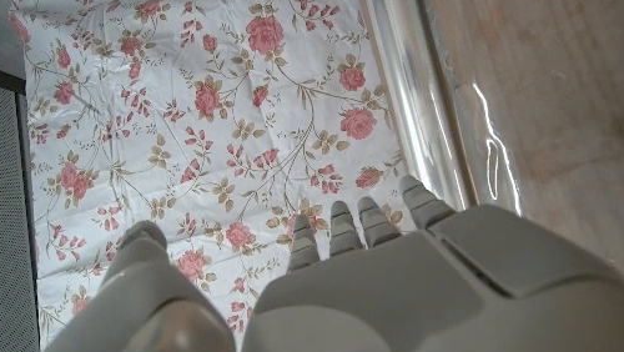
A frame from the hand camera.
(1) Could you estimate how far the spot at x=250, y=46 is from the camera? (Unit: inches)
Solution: That's 23.9 inches.
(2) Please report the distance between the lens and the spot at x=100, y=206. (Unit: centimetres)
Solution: That's 61.0 centimetres.
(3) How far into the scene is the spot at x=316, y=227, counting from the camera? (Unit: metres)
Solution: I'd say 0.514 metres.
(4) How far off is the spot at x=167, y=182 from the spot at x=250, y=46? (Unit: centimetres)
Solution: I'd say 32.9 centimetres.
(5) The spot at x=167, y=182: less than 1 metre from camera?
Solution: Yep.
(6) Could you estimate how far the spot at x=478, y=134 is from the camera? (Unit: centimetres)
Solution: Roughly 22.0 centimetres from the viewpoint.
